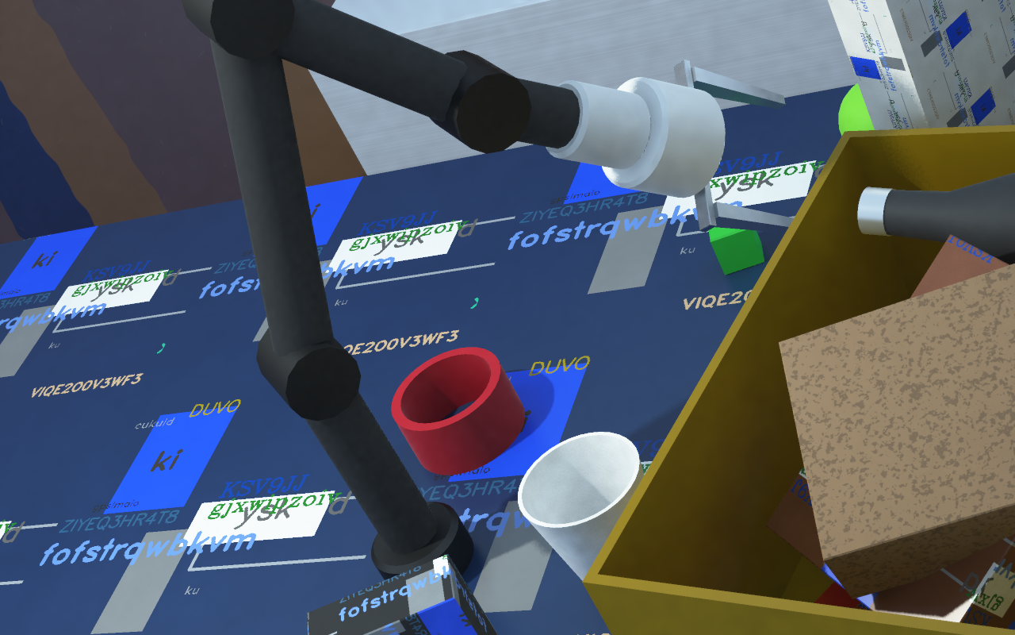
1. Which one is more in the foreground, the surface at (x=756, y=44) or the block seen at (x=736, y=248)? Answer in a sentence.
In the depth comparison of the surface at (x=756, y=44) and the block seen at (x=736, y=248), the closer one is the block seen at (x=736, y=248).
2. how far past the cup seen at (x=580, y=494) is the surface at (x=5, y=536), depth-wise
(in m) Answer in a sentence.
The depth of the surface at (x=5, y=536) exceeds that of the cup seen at (x=580, y=494) by 0.33 metres.
3. Measure the straight-line distance from the cup seen at (x=580, y=494) to the block seen at (x=736, y=248). (in m) Answer in a sentence.
The distance from the cup seen at (x=580, y=494) to the block seen at (x=736, y=248) is 0.28 metres.
4. Check whether the distance from the camera to the surface at (x=692, y=543) exceeds 0.8 metres. (Y/N)
Y
5. Relative to the camera, is the surface at (x=100, y=2) farther off than the surface at (x=928, y=182)? (Y/N)
Y
